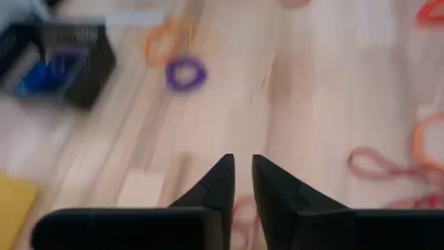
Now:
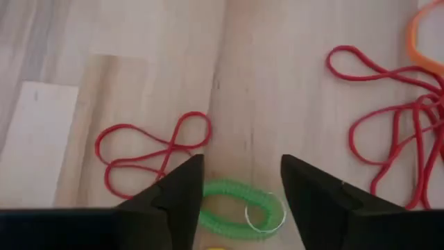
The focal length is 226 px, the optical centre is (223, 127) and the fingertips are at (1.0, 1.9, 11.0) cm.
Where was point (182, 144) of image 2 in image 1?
[239, 221]
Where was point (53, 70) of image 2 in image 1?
[149, 162]
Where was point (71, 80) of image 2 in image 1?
[160, 170]
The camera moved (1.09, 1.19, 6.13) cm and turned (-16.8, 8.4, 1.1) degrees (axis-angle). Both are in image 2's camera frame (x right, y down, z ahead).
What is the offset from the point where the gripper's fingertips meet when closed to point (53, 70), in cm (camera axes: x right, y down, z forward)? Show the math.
Same point in image 1: (149, 162)
Lens distortion: small
Corrected for the turn = (149, 162) rotated by (16.8, -8.4, -1.1) degrees = (110, 97)
Disparity in x = 110 − 53 = 57 px
Pixels from centre = 110 − 223 = -113 px
Depth = (focal length × move right − pixels from centre × move ahead) / disparity = (226 × 1.09 − (-113) × 6.13) / 57 = (246.34 − (-692.69)) / 57 = 939.03 / 57 = 16.5 cm
Right of the camera ≈ -12.6 cm
Down from the camera ≈ -4.2 cm
Offset = (right, down, depth) − fingertips = (-12.6, -4.2, 16.5) − (1.0, 1.9, 11.0) = (-13.6, -6.1, 5.5) cm
Between the fingers? no
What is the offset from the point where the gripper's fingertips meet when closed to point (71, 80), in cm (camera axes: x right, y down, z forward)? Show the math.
Same point in image 1: (160, 170)
Lens distortion: small
Corrected for the turn = (160, 170) rotated by (16.8, -8.4, -1.1) degrees = (124, 105)
Disparity in x = 124 − 71 = 53 px
Pixels from centre = 124 − 223 = -99 px
Depth = (focal length × move right − pixels from centre × move ahead) / disparity = (226 × 1.09 − (-99) × 6.13) / 53 = (246.34 − (-606.87)) / 53 = 853.21 / 53 = 16.1 cm
Right of the camera ≈ -11.0 cm
Down from the camera ≈ -3.4 cm
Offset = (right, down, depth) − fingertips = (-11.0, -3.4, 16.1) − (1.0, 1.9, 11.0) = (-12.0, -5.3, 5.1) cm
Between the fingers? no
